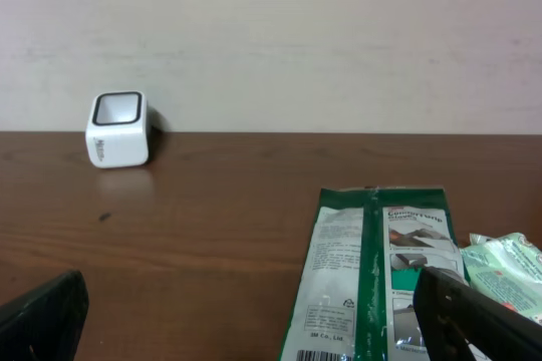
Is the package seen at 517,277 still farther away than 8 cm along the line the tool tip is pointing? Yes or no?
Yes.
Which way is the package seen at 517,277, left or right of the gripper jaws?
Pretty sure it's right.
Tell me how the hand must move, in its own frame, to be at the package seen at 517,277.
You'd move 23.5 cm right, 12.3 cm down and 15.0 cm forward.
